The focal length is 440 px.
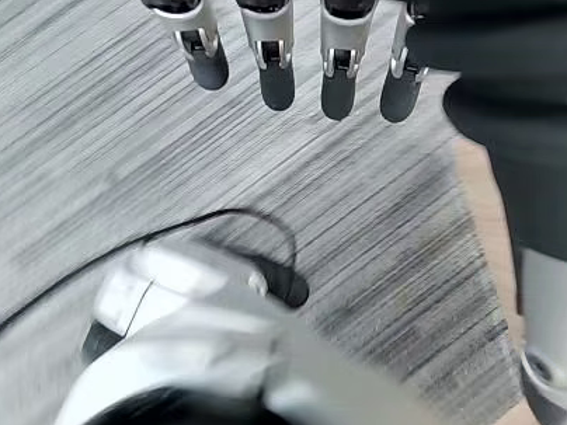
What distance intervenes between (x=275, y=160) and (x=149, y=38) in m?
0.231

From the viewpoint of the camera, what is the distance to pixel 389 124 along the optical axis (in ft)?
2.050

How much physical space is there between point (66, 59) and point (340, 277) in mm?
468

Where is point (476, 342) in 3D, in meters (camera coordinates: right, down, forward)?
(0.289, 0.195, 0.642)

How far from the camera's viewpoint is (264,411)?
0.133 meters

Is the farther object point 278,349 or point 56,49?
point 56,49

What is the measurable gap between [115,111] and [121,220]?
0.478 ft

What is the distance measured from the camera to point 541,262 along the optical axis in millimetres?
59

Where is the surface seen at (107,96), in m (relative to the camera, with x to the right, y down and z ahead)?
(-0.232, -0.154, 0.598)

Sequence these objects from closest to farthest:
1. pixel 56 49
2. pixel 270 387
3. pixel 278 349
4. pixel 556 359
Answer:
pixel 556 359
pixel 270 387
pixel 278 349
pixel 56 49

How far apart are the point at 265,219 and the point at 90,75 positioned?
0.298 metres

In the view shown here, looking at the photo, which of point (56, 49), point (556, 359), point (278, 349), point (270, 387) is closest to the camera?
point (556, 359)

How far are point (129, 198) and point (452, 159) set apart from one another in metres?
0.457

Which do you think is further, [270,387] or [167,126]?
[167,126]

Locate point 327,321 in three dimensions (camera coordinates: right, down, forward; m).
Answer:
(0.064, 0.157, 0.625)

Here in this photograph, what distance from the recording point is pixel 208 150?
0.608m

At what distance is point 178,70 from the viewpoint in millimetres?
603

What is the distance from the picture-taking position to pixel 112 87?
0.598m

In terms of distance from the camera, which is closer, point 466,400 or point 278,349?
point 278,349

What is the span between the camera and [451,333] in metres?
0.639

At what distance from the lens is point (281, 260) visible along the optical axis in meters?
0.618

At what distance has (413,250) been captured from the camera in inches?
24.86

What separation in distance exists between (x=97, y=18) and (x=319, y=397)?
609mm
